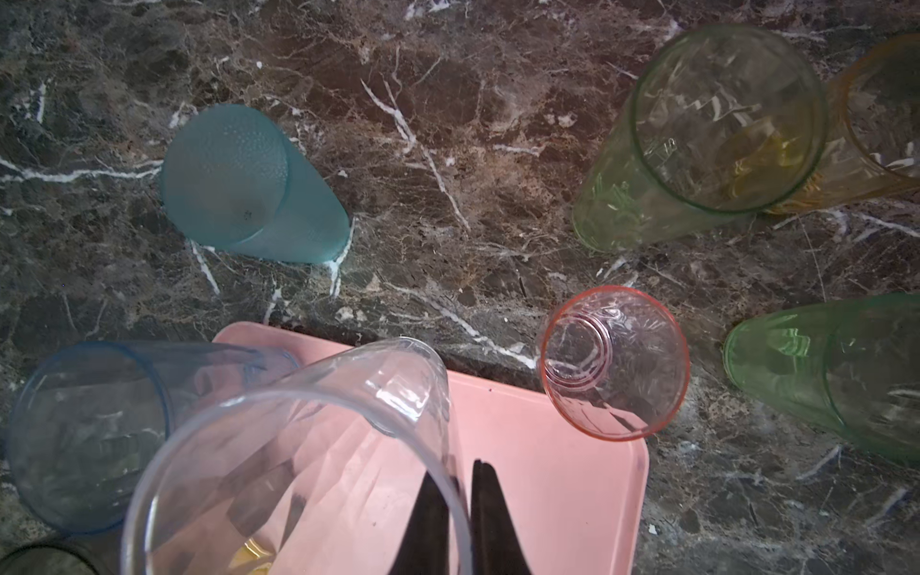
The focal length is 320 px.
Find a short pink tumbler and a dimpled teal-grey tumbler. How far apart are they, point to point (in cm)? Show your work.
Short pink tumbler: pixel (615, 356), depth ~ 26.6 cm
Dimpled teal-grey tumbler: pixel (247, 198), depth ~ 18.6 cm
Difference across the image ~ 27.0 cm
Depth difference = 26.6 - 18.6 = 8.0 cm
Straight-line distance = sqrt(difference across the image**2 + depth difference**2) = sqrt(27.0**2 + 8.0**2) = 28.2 cm
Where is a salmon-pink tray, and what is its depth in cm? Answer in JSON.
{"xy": [573, 480], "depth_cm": 26.7}
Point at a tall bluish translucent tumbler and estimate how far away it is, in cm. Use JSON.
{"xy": [161, 390], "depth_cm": 14.9}
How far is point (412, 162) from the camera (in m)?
0.298
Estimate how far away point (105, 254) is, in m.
0.314
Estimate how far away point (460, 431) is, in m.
0.275
